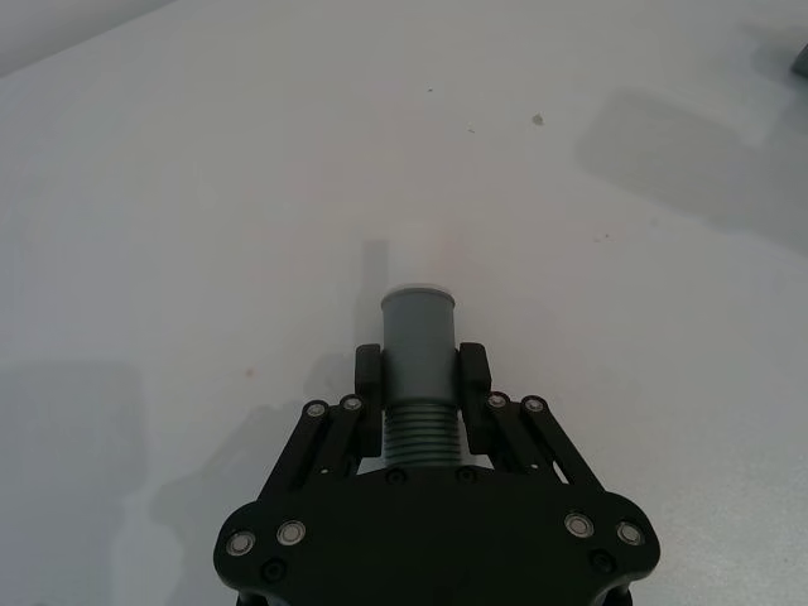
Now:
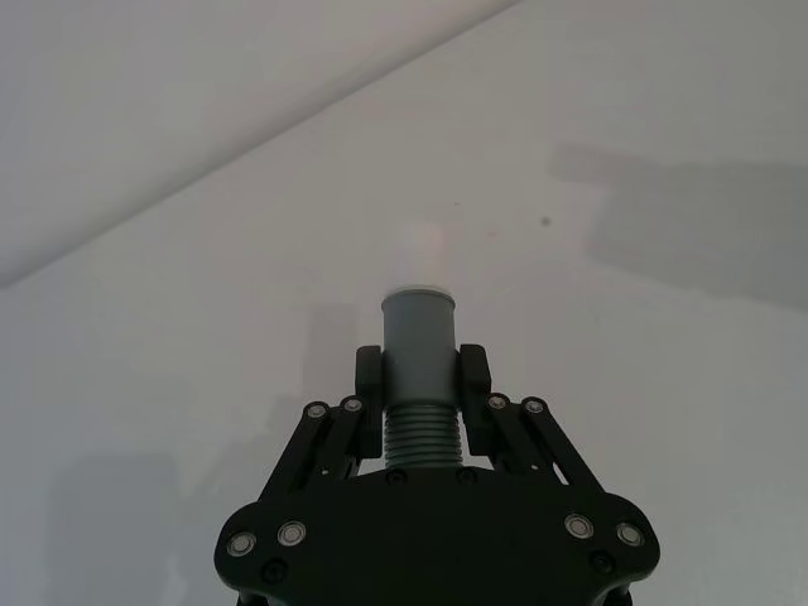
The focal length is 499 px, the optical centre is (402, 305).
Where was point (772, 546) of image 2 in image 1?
[772, 496]
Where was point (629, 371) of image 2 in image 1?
[623, 301]
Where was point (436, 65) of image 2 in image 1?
out of view
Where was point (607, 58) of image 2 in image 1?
out of view
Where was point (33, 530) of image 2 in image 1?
out of view
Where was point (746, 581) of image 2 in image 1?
[744, 535]
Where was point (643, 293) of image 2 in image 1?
[641, 212]
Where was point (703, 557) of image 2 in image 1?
[699, 510]
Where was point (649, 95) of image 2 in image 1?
out of view
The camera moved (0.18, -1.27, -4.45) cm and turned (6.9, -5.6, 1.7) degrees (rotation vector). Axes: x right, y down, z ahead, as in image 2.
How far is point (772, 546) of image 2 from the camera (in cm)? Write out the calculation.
Same point in image 1: (772, 496)
Lens distortion: small
Without the rotation = (772, 496) rotated by (-6.9, 5.6, -1.7) degrees = (887, 576)
Shift in x = 887 - 772 = 115 px
Pixels from centre = 887 - 402 = 485 px
Depth = (focal length * move right - pixels from centre * move ahead) / shift = (499 * 0.18 - 485 * (-4.45)) / 115 = (89.82 - (-2158.25)) / 115 = 2248.07 / 115 = 19.5 cm
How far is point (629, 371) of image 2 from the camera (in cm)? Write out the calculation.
Same point in image 1: (623, 301)
Lens distortion: small
Without the rotation = (623, 301) rotated by (-6.9, 5.6, -1.7) degrees = (686, 355)
Shift in x = 686 - 629 = 57 px
Pixels from centre = 686 - 402 = 284 px
Depth = (focal length * move right - pixels from centre * move ahead) / shift = (499 * 0.18 - 284 * (-4.45)) / 57 = (89.82 - (-1263.8)) / 57 = 1353.62 / 57 = 23.7 cm
